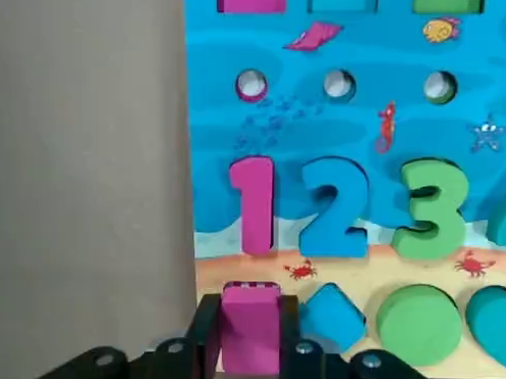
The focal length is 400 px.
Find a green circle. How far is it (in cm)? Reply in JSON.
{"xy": [419, 320], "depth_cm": 16.1}
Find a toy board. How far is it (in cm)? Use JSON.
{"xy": [392, 97], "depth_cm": 14.7}
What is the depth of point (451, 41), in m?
0.142
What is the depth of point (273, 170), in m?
0.153
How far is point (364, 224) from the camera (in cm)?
15.8
